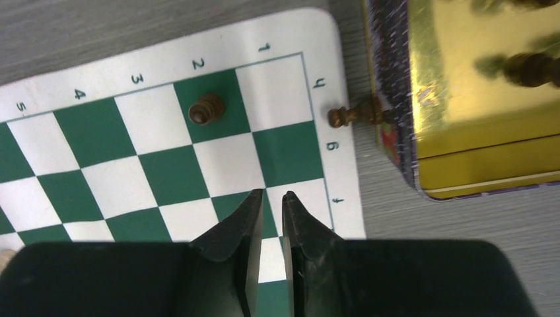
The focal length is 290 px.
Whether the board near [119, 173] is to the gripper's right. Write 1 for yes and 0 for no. 0
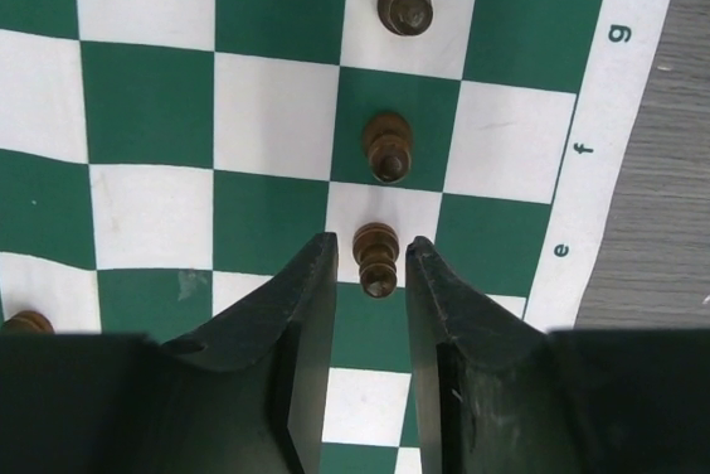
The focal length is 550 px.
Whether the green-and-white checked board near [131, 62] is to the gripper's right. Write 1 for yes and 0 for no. 0
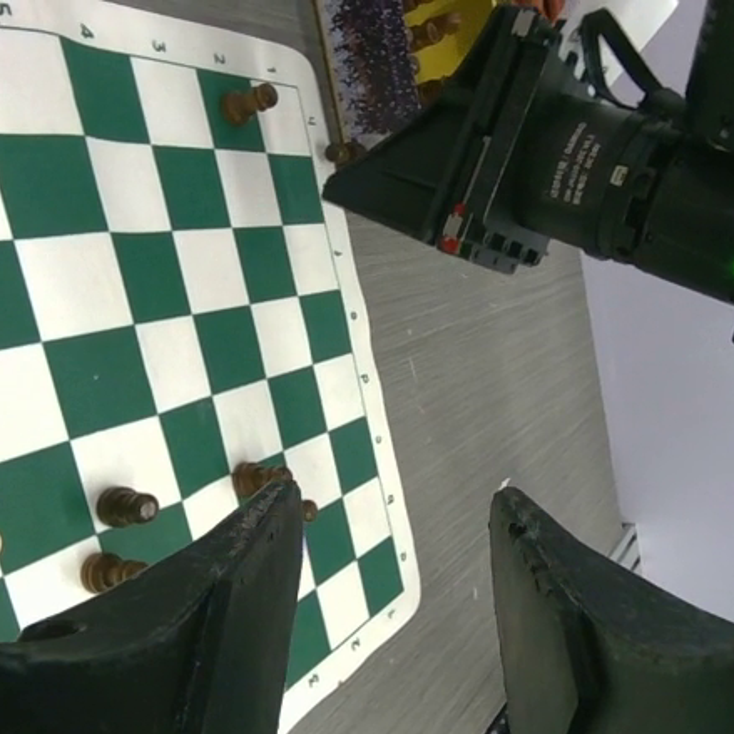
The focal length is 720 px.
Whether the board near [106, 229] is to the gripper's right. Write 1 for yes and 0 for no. 0
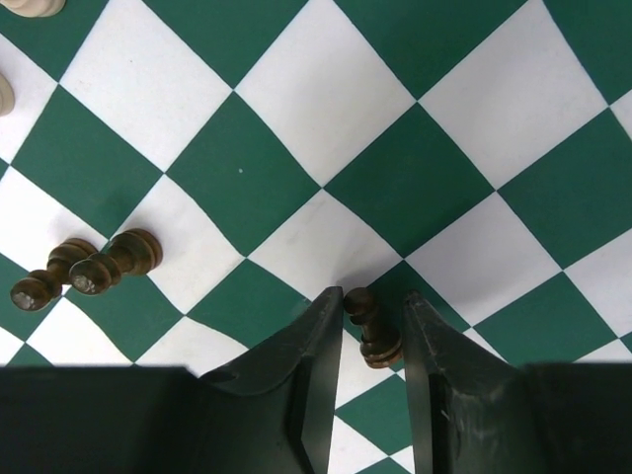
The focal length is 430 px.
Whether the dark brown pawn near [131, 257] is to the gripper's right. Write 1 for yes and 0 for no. 0
